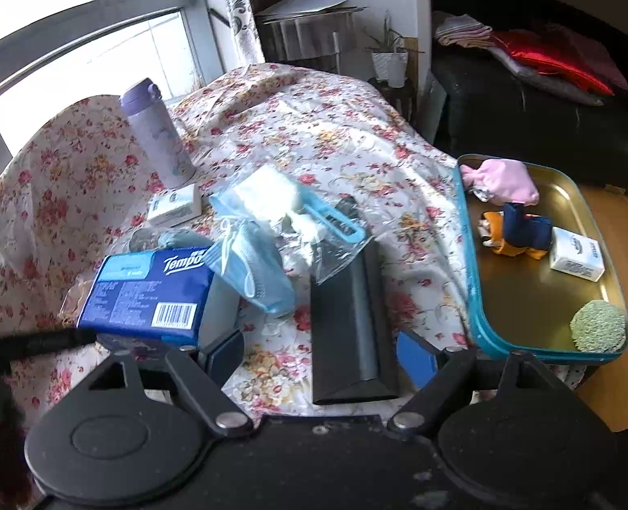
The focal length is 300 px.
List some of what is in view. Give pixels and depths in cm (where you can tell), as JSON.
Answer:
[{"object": "white tissue packet", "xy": [578, 260], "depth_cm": 23.8}, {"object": "clear bag", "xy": [298, 220]}, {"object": "dark flat case", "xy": [347, 329], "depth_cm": 19.1}]

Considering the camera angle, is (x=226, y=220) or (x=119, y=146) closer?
(x=226, y=220)

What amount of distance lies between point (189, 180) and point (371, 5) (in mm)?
968

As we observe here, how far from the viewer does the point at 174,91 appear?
228.5cm

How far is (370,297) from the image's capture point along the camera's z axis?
0.20 metres

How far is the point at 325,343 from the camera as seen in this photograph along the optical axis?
0.690ft

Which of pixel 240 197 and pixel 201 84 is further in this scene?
pixel 201 84

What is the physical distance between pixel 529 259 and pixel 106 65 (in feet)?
11.19

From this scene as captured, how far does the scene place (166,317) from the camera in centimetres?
20.7

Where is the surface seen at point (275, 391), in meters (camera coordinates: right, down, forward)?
(-0.031, 0.107, 0.218)

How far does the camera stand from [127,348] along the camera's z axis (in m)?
0.24

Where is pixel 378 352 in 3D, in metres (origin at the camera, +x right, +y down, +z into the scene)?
(0.039, 0.058, 0.173)

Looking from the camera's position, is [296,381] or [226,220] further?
[226,220]

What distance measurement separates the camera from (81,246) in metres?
0.34

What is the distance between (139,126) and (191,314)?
1.048 feet

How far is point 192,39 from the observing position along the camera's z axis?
102.7 centimetres

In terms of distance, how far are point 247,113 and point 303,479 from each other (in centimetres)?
62.6

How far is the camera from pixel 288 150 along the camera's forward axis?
1.444ft
